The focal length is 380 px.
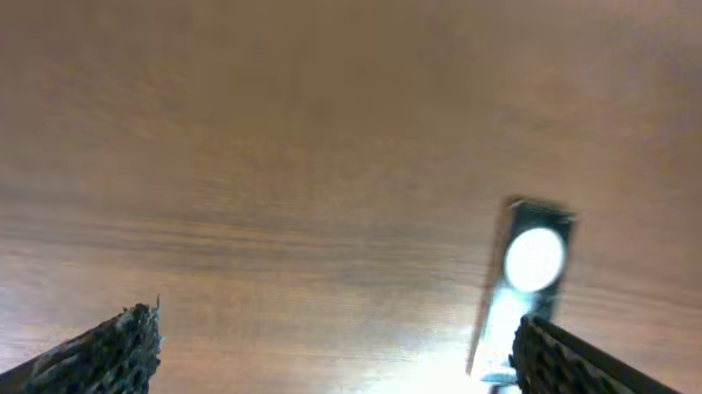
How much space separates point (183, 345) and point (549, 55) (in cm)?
38.7

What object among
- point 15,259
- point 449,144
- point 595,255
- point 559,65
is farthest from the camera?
point 595,255

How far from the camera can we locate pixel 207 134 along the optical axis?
0.27m

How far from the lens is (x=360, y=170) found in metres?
0.30

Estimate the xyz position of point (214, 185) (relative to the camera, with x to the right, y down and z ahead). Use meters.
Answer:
(-0.098, -0.008, 0.272)

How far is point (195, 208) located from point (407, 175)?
16.5cm

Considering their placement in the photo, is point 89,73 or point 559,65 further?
point 559,65

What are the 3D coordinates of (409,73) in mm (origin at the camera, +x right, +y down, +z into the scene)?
(46, -99, 306)

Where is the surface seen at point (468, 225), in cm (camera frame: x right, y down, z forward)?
(10.2, 2.5, 33.1)

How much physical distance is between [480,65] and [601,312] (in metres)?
0.27

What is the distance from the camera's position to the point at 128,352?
0.268ft

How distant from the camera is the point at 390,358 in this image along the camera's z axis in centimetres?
31.9

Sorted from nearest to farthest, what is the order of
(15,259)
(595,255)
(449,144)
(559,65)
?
1. (15,259)
2. (449,144)
3. (559,65)
4. (595,255)

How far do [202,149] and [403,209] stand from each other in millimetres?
161

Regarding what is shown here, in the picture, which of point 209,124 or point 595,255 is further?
point 595,255

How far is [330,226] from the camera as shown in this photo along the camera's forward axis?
0.30 m

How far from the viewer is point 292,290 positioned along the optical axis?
29.2 centimetres

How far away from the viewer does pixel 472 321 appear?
33.9 cm

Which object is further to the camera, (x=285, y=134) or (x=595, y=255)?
(x=595, y=255)

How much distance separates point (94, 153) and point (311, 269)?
171mm

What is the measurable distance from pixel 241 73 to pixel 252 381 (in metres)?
0.23

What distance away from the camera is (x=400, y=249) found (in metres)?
0.32

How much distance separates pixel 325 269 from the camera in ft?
0.98
